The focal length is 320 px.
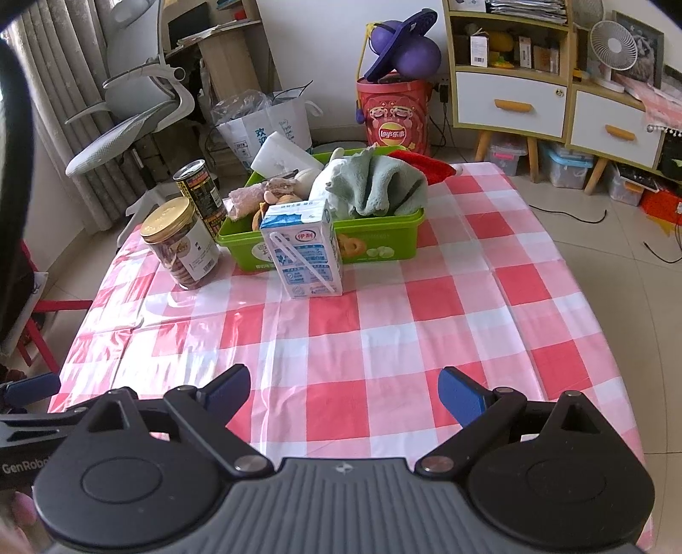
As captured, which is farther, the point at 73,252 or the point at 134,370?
the point at 73,252

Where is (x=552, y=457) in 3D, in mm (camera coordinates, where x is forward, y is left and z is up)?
(51, -45, -34)

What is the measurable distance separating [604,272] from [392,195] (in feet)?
2.45

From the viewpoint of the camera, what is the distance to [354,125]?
50.58 inches

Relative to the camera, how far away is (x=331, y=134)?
1348 millimetres

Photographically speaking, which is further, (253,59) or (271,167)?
(253,59)

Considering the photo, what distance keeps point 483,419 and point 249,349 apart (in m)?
0.29

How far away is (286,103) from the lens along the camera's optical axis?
3.319 feet

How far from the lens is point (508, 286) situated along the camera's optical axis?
32.2 centimetres

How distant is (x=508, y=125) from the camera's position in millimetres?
809

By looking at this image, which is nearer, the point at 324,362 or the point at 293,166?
the point at 324,362

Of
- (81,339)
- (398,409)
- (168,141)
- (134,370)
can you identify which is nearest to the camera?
(398,409)

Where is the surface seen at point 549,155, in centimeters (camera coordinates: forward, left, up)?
(86.9, -72.8, 49.6)

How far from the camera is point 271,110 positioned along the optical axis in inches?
39.63

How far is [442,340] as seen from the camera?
296mm

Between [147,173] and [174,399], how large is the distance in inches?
56.65

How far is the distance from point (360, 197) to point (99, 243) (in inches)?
63.53

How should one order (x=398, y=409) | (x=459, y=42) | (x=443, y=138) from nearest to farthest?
(x=398, y=409) < (x=459, y=42) < (x=443, y=138)

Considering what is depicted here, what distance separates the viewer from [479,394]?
0.10m

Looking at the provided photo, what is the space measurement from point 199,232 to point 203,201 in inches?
2.59

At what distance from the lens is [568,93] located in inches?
24.61

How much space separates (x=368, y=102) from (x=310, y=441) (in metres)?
1.09

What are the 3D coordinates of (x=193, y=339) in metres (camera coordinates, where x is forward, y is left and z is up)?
(0.357, 0.183, -0.053)
